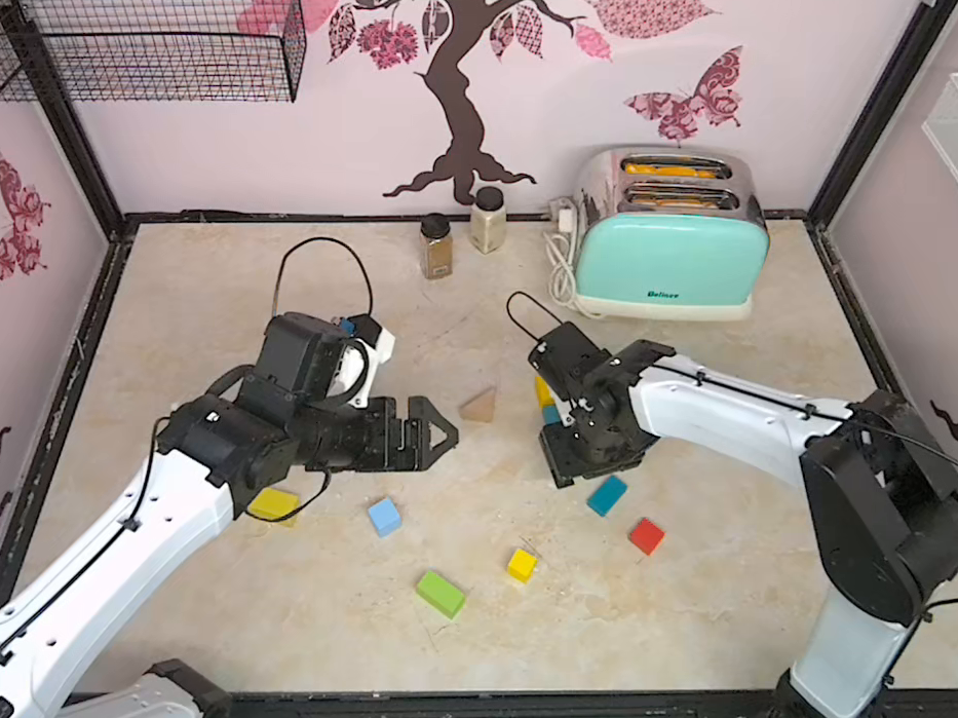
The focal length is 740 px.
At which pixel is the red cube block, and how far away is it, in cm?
(646, 534), 89.6 cm
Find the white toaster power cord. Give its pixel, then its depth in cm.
(564, 215), 108.9 cm
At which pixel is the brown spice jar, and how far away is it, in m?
(438, 251), 1.111 m
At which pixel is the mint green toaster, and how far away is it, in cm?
(665, 234), 99.4 cm
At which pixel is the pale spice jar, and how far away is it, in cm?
(489, 215), 113.3 cm
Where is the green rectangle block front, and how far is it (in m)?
(439, 590), 0.843 m
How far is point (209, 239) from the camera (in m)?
1.22
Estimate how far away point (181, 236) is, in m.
1.23
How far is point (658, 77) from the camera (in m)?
1.10
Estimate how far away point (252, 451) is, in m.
0.53
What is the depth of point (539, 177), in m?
1.24
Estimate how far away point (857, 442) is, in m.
0.53
